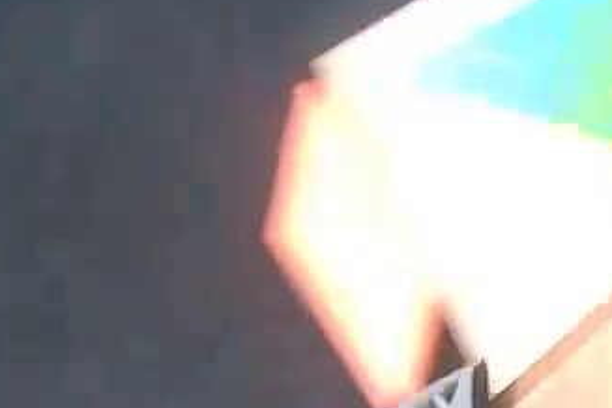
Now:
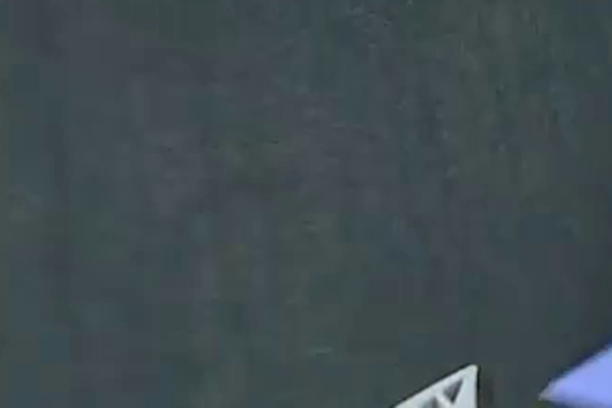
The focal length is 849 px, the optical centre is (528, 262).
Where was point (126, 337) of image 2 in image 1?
out of view
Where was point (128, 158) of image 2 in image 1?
out of view
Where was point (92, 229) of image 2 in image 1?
out of view
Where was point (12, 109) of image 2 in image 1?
out of view
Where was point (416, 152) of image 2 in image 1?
out of view
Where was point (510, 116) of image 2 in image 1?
out of view
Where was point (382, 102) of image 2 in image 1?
out of view
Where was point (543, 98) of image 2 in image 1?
out of view
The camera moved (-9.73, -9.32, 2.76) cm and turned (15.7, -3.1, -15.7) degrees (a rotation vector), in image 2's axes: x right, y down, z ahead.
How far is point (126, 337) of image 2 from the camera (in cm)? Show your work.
Match in image 1: out of view, so can't triangulate
Depth ≈ 18.5 cm
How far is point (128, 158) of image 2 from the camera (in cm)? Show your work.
Match in image 1: out of view, so can't triangulate
Depth ≈ 19.2 cm
